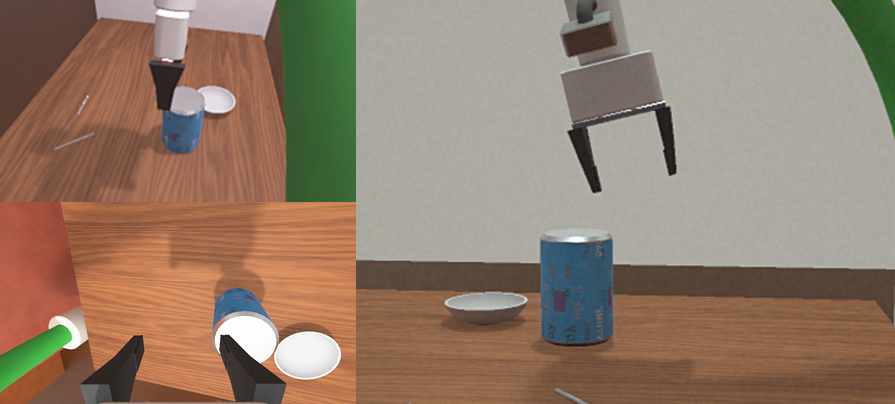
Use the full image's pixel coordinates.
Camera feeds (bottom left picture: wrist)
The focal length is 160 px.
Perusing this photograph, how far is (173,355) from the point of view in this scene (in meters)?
0.359

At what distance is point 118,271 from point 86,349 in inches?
56.25

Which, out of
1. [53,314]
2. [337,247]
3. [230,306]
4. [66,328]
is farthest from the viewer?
[53,314]

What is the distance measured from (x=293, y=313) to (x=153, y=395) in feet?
4.924

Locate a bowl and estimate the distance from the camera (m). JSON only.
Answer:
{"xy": [307, 355], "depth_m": 0.283}

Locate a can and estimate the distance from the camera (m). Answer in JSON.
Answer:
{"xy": [244, 324], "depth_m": 0.182}

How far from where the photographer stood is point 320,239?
22.8 centimetres

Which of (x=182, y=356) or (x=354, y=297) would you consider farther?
(x=182, y=356)

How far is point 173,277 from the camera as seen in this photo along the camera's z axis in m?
0.298

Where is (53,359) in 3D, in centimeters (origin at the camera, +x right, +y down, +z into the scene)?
(-115.5, 51.8, 150.9)

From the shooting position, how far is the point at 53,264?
0.481 m

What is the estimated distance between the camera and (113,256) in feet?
1.028

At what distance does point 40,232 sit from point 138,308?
1.190ft

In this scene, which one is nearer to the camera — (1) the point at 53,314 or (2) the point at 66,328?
(2) the point at 66,328

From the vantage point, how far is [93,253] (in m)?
0.322

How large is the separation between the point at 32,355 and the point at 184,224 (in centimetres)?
35.7

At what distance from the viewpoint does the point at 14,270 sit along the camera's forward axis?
390 millimetres

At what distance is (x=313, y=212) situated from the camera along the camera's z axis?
220 millimetres

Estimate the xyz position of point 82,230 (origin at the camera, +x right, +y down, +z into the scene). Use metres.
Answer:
(-0.182, -0.138, 0.311)
